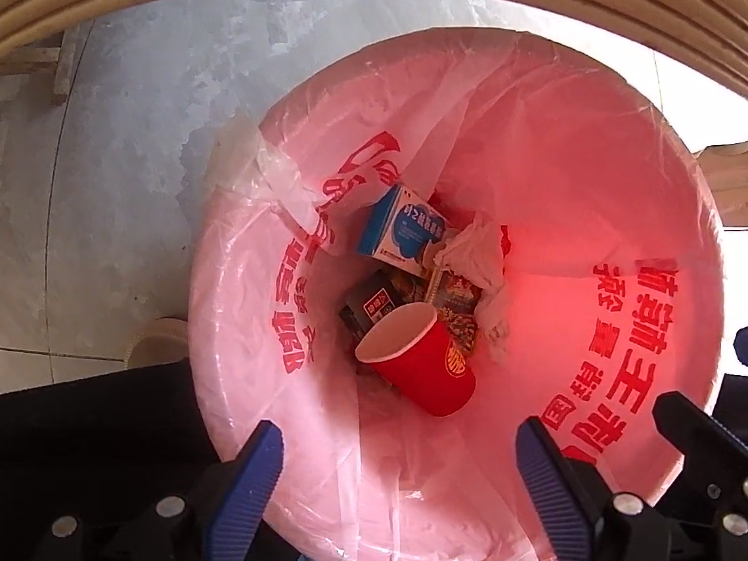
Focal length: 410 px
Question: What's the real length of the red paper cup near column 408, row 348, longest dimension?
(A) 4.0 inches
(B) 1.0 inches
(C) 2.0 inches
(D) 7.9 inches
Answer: A

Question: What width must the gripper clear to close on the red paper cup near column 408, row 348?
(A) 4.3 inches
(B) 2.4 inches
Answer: B

